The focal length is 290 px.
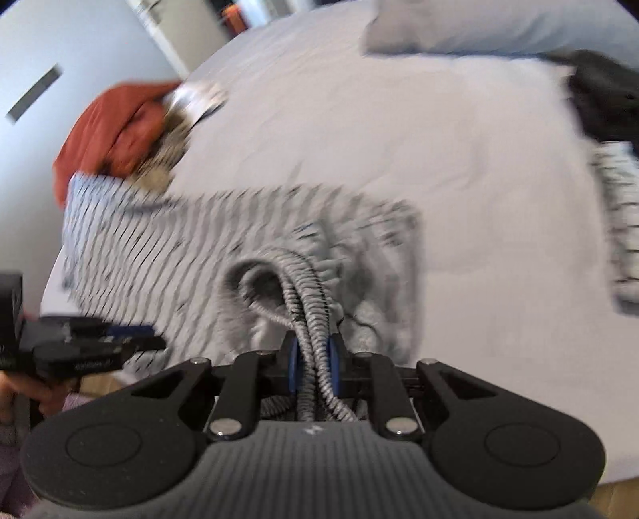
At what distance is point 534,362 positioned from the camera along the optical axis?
206 millimetres

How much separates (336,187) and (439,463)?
33.2cm

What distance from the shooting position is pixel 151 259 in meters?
0.432

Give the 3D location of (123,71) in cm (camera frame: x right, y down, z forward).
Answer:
(-129.3, -126.5, 139.0)

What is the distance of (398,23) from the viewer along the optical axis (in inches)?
21.09

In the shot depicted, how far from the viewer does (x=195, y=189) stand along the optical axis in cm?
50.4

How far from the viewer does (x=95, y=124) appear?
1.807 ft

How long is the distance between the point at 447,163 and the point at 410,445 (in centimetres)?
37.0

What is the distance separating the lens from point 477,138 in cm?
35.6

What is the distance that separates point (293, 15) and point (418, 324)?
1625 mm

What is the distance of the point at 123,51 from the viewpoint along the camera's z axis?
1.329 metres

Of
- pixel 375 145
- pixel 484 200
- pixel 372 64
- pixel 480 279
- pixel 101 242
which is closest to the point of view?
pixel 480 279

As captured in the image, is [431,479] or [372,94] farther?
[372,94]

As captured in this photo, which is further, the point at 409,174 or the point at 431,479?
the point at 409,174

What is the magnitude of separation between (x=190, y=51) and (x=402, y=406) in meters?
2.648

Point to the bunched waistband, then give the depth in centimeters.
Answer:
(308, 303), 12.6 centimeters

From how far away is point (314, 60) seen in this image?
26.31 inches

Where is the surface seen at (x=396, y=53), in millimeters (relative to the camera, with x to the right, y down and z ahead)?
(179, -480, 565)
